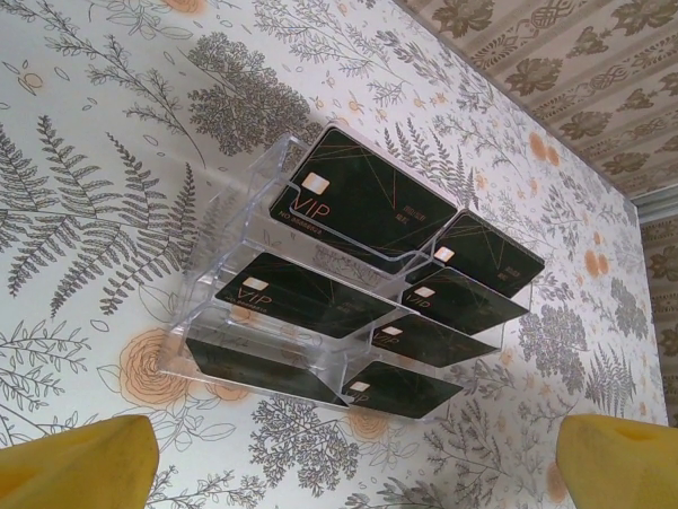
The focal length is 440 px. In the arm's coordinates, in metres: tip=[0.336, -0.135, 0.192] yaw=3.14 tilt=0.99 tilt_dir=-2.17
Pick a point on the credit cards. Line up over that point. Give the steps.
Credit cards: pixel (367, 203)
Where the gripper would land: (145, 423)
Offset right in the picture ≈ 0.065 m
Offset up in the picture ≈ 0.104 m
Picture right, in the arm's axes = (cos(yaw), sin(yaw)) = (cos(3.14), sin(3.14)) = (-1.000, 0.002)
Picture up, in the arm's axes = (-sin(yaw), cos(yaw)) = (-0.002, -1.000)
Move = offset right · picture right + offset up · picture up = 0.065 · (-1.000, 0.002) + 0.104 · (-0.002, -1.000) = (-0.065, -0.104) m
Target = tip + move = (0.336, -0.135) + (-0.065, -0.104) = (0.271, -0.239) m
Distance to move = √((-0.065)² + (-0.104)²) = 0.123 m
Lined up already (within 0.02 m)? 0.123 ≥ 0.02, so no
